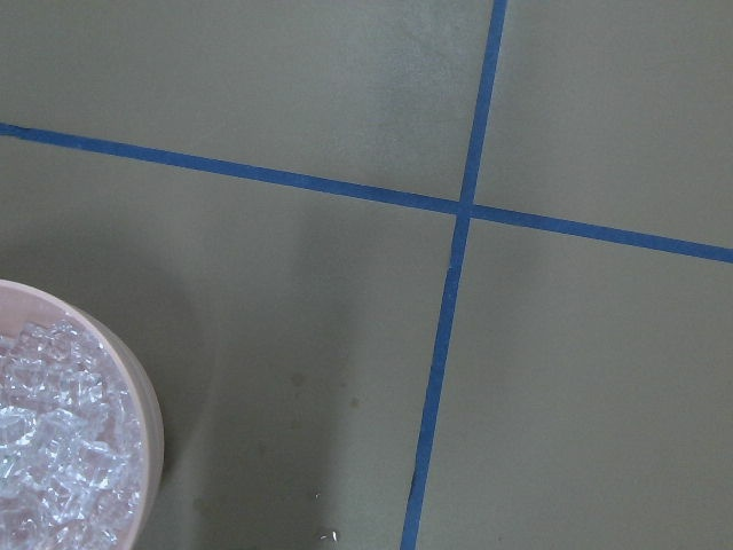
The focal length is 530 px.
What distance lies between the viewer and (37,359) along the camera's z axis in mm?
338

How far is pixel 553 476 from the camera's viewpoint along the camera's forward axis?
36.1 cm

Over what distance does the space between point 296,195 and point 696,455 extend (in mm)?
333

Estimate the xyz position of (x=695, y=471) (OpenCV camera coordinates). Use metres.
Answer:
(0.224, 0.135, 0.360)

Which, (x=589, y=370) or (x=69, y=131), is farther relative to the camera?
(x=69, y=131)

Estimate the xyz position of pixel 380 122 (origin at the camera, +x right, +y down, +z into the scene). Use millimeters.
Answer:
(10, -112, 391)

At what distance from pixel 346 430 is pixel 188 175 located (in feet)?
0.708

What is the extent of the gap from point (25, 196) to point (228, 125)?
158mm

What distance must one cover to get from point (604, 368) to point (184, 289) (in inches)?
11.83

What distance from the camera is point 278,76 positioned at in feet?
1.300

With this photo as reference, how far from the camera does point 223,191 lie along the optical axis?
387mm

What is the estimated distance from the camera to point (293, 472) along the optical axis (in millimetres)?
364

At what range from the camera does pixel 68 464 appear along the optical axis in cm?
32.3

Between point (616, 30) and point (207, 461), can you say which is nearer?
point (207, 461)

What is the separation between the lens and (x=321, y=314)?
376 millimetres

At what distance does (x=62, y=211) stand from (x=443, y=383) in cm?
30.3

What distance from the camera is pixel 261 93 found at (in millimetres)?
395

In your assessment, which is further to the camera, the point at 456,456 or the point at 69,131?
the point at 69,131

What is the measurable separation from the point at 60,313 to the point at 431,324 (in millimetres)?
244

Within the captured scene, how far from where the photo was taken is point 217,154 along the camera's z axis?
39.0 centimetres

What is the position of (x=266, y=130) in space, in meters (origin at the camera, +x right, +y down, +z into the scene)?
(-0.075, -0.106, 0.392)
